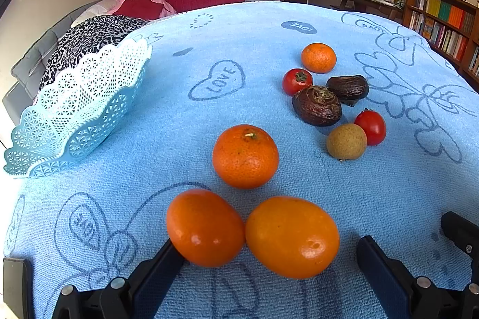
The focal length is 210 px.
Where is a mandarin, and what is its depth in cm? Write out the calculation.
Position in the image: (245, 156)
Endpoints: (212, 156), (279, 156)
Size in pixels = 279 - 212 = 67 px
True size ≈ 3.8 cm
Depth = focal length * true size / size in pixels = 210 * 3.8 / 67 = 11.9 cm
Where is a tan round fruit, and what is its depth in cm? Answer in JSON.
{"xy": [347, 141], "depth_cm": 12.8}
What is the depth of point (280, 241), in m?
0.08
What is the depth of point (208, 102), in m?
0.18
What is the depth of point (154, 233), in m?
0.11
